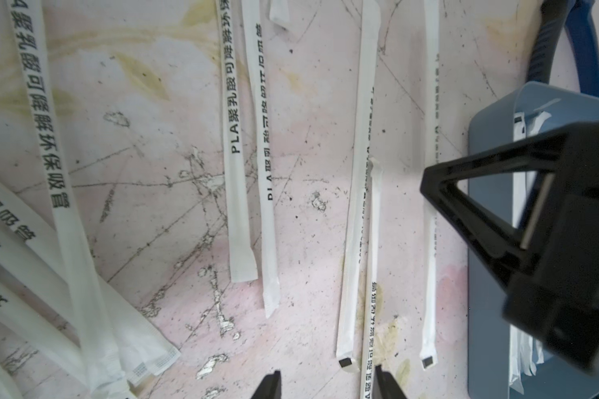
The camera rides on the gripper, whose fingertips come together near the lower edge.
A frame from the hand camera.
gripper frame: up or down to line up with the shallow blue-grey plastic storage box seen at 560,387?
Move the gripper down.
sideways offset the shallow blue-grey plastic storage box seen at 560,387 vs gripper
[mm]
Around 236 mm to the right.
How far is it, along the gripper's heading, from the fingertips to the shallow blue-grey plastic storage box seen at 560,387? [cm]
11.9 cm more.
